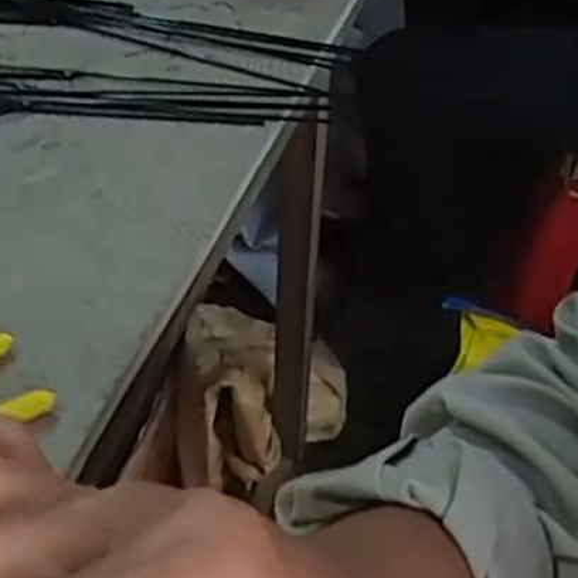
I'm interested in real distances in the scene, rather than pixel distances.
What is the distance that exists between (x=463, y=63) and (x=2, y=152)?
2.311ft

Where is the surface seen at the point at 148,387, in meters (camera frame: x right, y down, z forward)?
(-0.079, 0.055, 0.479)

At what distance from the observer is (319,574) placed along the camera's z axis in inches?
6.86

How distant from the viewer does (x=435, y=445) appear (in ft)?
0.97

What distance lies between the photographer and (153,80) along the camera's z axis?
606mm

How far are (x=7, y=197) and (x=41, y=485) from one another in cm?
36.5

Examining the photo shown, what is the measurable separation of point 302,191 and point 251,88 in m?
0.31

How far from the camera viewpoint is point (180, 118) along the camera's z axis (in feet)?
1.87

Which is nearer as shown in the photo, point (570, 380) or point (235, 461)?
point (570, 380)

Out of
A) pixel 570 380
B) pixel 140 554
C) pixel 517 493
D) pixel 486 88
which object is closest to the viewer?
pixel 140 554

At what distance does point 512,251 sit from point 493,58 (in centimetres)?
46.5

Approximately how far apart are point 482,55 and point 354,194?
0.42 meters

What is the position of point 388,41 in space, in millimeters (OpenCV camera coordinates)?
(127, -313, 1074)

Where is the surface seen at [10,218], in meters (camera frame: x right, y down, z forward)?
(-0.164, -0.041, 0.492)

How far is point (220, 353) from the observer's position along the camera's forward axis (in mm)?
1126

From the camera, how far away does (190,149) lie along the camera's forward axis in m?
0.54

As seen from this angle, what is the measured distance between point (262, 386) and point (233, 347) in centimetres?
8.2

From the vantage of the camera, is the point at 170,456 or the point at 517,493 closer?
the point at 517,493

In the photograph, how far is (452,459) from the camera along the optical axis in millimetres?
285

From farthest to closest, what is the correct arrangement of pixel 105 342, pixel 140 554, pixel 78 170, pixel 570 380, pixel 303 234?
pixel 303 234
pixel 78 170
pixel 105 342
pixel 570 380
pixel 140 554

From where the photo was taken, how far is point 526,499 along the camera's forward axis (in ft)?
0.93

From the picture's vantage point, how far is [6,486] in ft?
0.54

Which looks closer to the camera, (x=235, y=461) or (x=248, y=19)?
(x=248, y=19)
